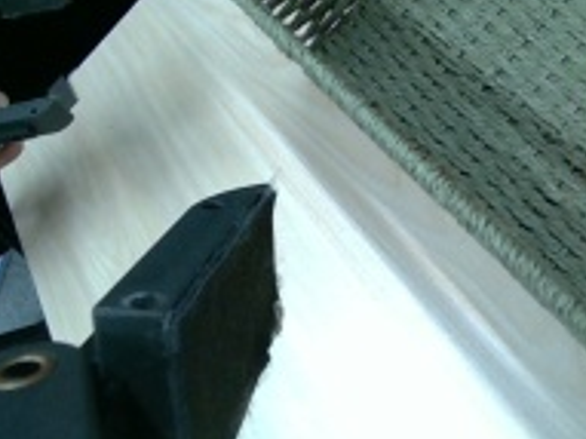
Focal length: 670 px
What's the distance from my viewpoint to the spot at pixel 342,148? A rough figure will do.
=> 39cm.
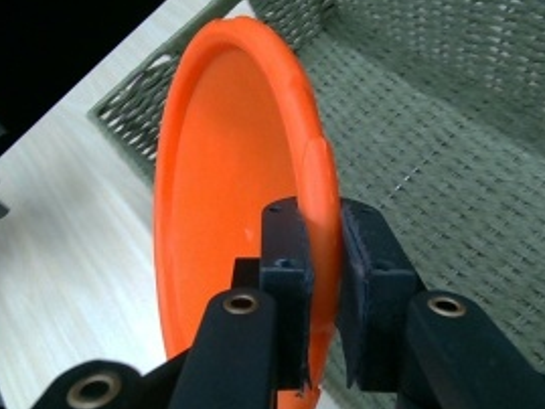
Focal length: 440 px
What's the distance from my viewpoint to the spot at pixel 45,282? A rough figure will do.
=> 46cm.
